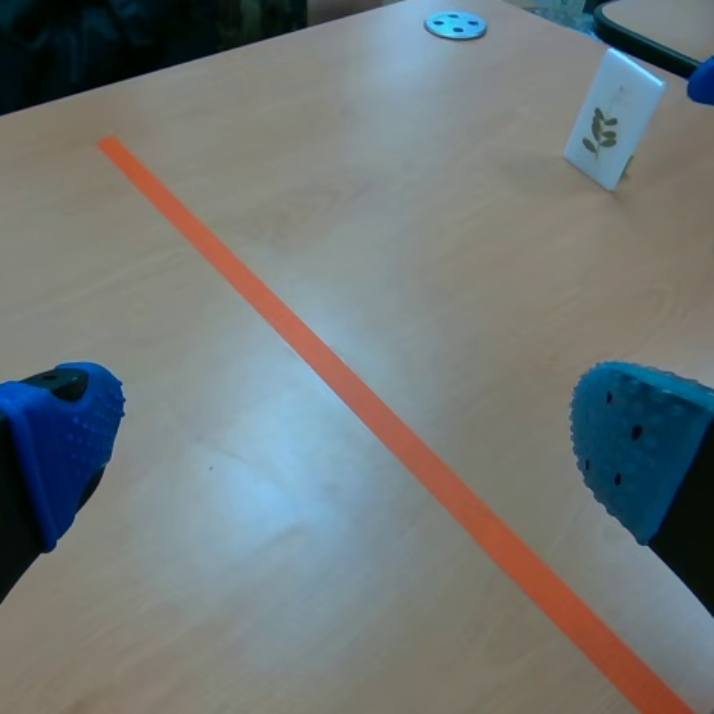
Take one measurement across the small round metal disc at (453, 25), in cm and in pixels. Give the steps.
Actual size ~ 6.9 cm
Edges: (425, 25), (486, 25)
Apparent size = 486 - 425 = 61 px
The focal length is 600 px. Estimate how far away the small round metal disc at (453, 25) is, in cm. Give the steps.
Depth = focal length * actual size / apparent size = 600 * 6.9 / 61 = 67.9 cm
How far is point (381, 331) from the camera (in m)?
0.395
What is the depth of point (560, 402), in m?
0.363
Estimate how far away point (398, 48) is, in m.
0.631
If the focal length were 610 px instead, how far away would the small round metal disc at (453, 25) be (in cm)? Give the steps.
Depth = focal length * actual size / apparent size = 610 * 6.9 / 61 = 69.0 cm
